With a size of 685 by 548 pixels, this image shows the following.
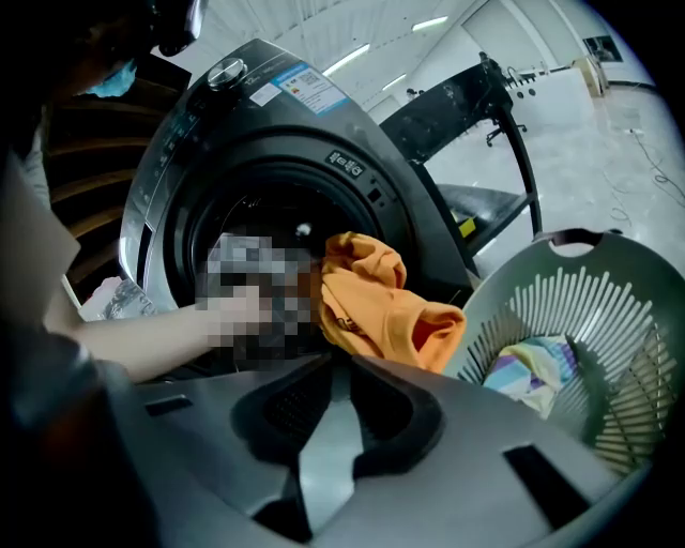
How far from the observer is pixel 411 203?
0.251 m

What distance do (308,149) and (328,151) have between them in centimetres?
2.8

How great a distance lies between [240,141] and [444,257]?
1.374 ft

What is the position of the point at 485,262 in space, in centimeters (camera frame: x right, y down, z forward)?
(77.9, -6.7, 73.4)

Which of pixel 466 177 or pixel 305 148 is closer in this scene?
pixel 305 148

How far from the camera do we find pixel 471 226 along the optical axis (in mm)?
524

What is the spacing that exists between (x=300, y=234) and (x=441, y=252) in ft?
1.862

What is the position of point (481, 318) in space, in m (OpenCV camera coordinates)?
(0.190, 0.061, 0.183)

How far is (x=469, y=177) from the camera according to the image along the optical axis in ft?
5.397

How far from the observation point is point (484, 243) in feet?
1.594

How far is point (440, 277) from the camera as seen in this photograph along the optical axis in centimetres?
32.8

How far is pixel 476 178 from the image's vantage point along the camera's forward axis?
163.9cm

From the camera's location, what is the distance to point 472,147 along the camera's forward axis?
4.944 feet

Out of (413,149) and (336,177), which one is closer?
(336,177)

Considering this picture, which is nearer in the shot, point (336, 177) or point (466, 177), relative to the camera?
point (336, 177)

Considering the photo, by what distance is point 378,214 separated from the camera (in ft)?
0.838

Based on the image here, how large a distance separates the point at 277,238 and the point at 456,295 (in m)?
0.686

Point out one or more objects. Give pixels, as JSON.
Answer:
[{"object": "washing machine", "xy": [257, 117]}]
